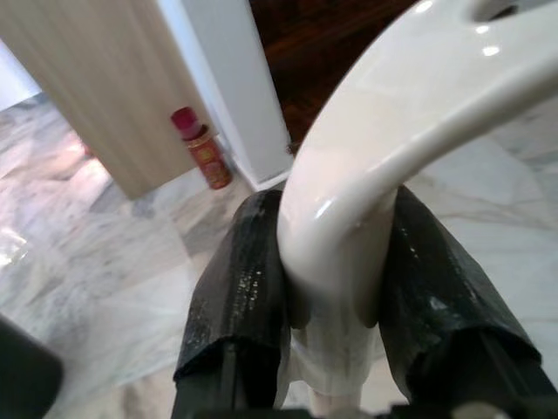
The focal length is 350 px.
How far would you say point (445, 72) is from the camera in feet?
0.246

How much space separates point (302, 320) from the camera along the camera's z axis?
7.3 cm

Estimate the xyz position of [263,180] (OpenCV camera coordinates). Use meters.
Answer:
(-0.050, -0.076, 1.129)

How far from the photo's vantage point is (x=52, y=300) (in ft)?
3.873

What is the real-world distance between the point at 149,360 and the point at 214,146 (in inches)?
27.46

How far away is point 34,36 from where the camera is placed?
102.1 centimetres

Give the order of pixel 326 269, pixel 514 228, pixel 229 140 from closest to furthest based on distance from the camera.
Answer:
pixel 326 269 < pixel 514 228 < pixel 229 140

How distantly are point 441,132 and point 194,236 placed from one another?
1179 mm

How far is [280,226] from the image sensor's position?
0.066 m

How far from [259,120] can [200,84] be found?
0.284 m

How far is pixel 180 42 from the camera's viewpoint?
1068 millimetres

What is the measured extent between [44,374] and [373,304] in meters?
1.108

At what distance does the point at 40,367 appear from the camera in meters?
0.889

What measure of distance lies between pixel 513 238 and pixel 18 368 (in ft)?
4.038

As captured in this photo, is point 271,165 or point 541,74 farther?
point 271,165

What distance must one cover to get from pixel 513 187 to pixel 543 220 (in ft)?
0.409

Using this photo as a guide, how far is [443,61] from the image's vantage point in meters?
0.076

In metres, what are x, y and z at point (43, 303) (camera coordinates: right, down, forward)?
(-0.797, 0.335, 1.188)

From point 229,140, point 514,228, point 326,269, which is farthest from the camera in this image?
point 229,140

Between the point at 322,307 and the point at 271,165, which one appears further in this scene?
the point at 271,165

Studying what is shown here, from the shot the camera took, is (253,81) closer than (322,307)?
No

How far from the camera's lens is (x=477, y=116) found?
7.3 centimetres

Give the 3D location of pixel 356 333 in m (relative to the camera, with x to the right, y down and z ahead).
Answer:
(0.017, 0.029, 0.078)
